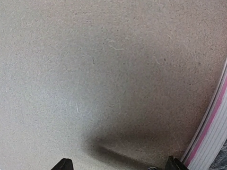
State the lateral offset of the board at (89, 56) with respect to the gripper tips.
left 0.8 in
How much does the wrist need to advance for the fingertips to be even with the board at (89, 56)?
roughly 1.6 in
